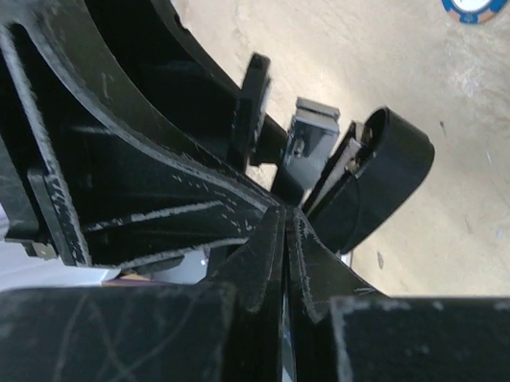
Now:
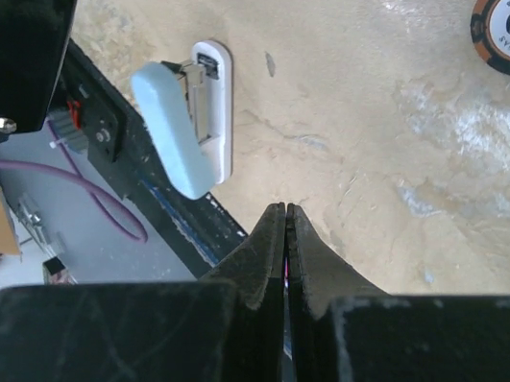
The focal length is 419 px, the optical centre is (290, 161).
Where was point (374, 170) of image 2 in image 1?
hidden
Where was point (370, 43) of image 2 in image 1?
[453, 270]
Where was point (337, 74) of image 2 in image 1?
[429, 283]
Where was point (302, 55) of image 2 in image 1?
[404, 261]
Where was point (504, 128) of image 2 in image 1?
out of view
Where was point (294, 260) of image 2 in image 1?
on the gripper
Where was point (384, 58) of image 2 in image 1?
[464, 283]
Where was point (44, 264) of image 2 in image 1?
hidden
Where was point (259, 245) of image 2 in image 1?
on the gripper
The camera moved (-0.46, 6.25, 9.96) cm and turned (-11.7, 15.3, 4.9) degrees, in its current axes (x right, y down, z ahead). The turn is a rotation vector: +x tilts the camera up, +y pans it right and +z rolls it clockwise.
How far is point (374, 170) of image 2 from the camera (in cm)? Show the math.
Same point in image 1: hidden, so can't triangulate
Estimated depth ≈ 22.8 cm
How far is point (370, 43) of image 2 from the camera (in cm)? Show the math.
Same point in image 1: (453, 270)
Lens distortion: small
Corrected for the turn = (453, 270) rotated by (11.7, -15.3, -4.9) degrees = (335, 169)
Shift in y = 169 - 43 = 126 px
Pixels from centre = 169 - 161 = 8 px
Depth = (focal length · move down - pixels from centre · move ahead) / shift = (419 · 6.25 - 8 · 9.96) / 126 = (2618.75 - 79.68) / 126 = 2539.07 / 126 = 20.2 cm
